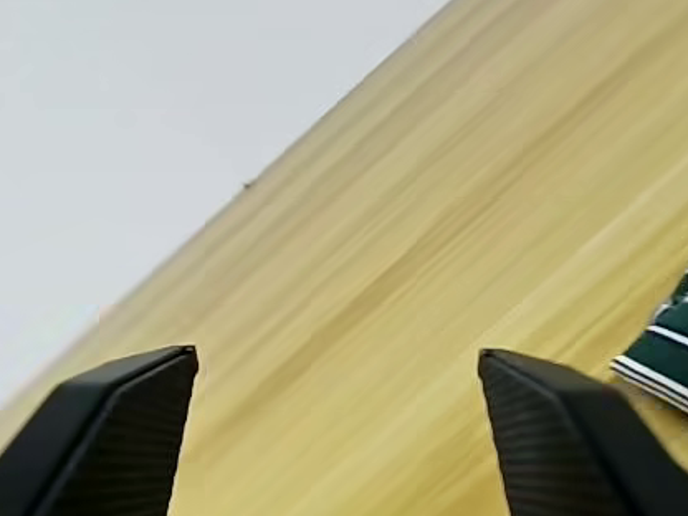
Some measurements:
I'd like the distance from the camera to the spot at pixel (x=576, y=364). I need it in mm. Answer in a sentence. Measured from the camera, the spot at pixel (x=576, y=364) is 211 millimeters away.
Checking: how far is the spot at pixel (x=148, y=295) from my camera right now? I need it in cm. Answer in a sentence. The z-distance from the camera to the spot at pixel (x=148, y=295) is 68.4 centimeters.
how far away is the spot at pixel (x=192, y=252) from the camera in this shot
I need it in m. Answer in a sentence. The distance from the camera to the spot at pixel (x=192, y=252) is 0.704 meters.
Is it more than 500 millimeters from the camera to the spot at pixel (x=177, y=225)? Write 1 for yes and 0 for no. 1
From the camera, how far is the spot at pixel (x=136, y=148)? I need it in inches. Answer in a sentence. The spot at pixel (x=136, y=148) lies at roughly 27.6 inches from the camera.
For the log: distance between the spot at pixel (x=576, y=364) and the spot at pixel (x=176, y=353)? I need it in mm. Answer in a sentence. Measured point to point, the spot at pixel (x=576, y=364) and the spot at pixel (x=176, y=353) are 178 millimeters apart.
